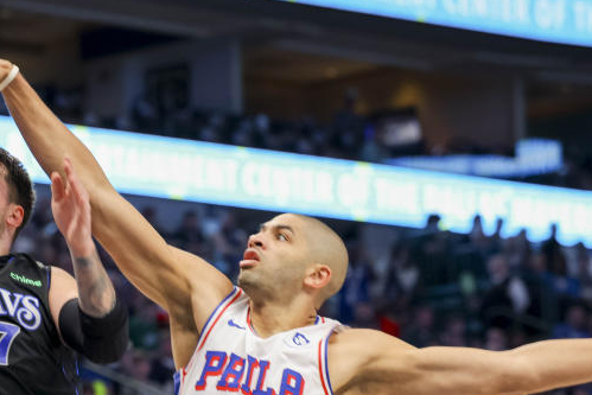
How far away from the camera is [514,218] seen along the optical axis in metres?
25.6

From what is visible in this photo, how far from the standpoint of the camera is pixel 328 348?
18.3ft

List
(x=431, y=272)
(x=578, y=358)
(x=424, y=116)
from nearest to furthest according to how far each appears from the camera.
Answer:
(x=578, y=358), (x=431, y=272), (x=424, y=116)

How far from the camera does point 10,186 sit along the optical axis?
4920mm

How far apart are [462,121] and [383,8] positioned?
6638mm

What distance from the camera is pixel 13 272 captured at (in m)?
4.82

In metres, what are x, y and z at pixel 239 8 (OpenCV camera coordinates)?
(-0.89, -2.95, 24.10)

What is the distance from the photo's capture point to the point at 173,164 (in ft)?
73.6

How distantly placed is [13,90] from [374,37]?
22.2 meters

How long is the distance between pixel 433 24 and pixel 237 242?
260 inches

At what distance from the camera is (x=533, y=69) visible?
3054 centimetres

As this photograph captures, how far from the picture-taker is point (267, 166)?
23412mm

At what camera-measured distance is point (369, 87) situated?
1260 inches

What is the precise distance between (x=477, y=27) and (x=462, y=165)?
7.68 feet

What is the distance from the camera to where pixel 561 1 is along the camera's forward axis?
2714 centimetres

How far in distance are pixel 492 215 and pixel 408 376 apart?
19967 millimetres

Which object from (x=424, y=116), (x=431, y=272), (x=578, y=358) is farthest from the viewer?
(x=424, y=116)

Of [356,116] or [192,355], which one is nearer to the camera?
[192,355]

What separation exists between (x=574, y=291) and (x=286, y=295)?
57.5 ft

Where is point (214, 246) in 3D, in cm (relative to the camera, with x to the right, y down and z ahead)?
(-108, 65, 2046)

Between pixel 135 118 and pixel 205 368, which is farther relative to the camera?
pixel 135 118

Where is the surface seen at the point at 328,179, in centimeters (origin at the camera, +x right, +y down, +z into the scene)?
(49, -28, 2392)
